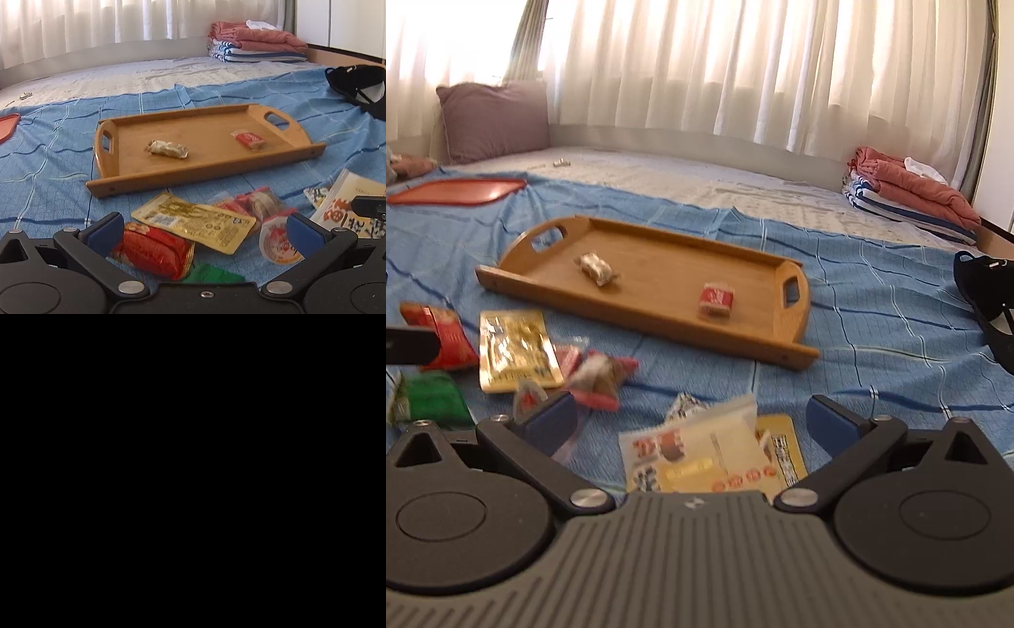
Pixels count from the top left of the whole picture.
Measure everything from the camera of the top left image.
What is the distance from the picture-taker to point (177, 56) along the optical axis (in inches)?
65.84

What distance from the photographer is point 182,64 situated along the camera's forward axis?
1.346 m

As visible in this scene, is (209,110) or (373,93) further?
(373,93)

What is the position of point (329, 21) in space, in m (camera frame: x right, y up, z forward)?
(0.806, 0.818, 1.199)

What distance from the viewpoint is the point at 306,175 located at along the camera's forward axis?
1.171 ft

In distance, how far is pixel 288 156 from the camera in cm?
37.8

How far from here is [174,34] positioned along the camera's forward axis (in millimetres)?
1549

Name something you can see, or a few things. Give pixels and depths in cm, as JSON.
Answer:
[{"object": "yellow packet", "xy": [195, 222], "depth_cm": 26.3}, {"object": "red packet", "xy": [154, 253], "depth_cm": 19.9}, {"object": "wooden tray", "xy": [208, 168], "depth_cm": 34.7}, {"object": "small red snack", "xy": [249, 139], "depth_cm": 43.3}, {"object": "round cup", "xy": [278, 242], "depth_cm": 22.0}, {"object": "crumpled pale snack", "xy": [166, 150], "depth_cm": 40.2}]

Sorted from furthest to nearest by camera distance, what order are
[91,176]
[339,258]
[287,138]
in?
[287,138]
[91,176]
[339,258]

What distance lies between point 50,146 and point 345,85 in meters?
0.878

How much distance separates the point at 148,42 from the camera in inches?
61.64

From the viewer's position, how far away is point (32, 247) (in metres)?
0.074

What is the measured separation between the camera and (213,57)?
5.296ft

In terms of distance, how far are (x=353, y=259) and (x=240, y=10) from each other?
1.948 meters

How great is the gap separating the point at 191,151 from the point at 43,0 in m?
1.623

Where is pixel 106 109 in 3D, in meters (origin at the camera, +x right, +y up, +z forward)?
(-0.225, 0.121, 0.617)

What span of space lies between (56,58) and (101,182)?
5.047ft

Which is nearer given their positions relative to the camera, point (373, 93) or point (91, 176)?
point (91, 176)
